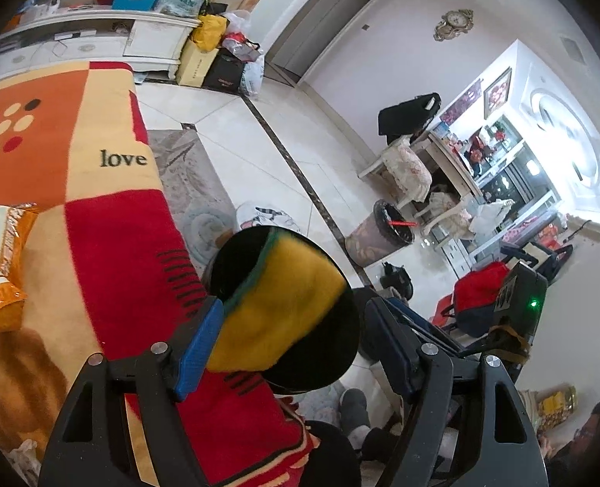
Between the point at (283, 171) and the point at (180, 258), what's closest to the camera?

It's the point at (180, 258).

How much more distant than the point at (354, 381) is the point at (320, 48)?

The point at (320, 48) is 2.07 m farther back.

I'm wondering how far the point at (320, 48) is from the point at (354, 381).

4.23 m

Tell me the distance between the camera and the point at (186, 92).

Looks like 1.24 m.

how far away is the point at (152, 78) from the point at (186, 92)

Close to 0.29 m.

